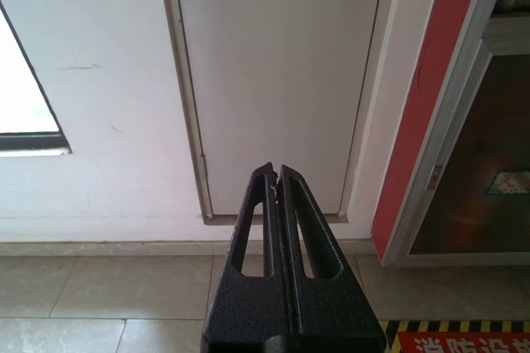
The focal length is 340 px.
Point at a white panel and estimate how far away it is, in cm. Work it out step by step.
Position in the image: (277, 104)
Edges: (195, 109), (357, 109)
Apparent size = 357 − 195 = 162 px
True size ≈ 50.4 cm
Distance from the camera = focal length × true size ÷ apparent size = 340 × 50.4 ÷ 162 = 105.8 cm
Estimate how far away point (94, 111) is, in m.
1.03
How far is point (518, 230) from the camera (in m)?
1.06
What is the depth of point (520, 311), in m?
1.20
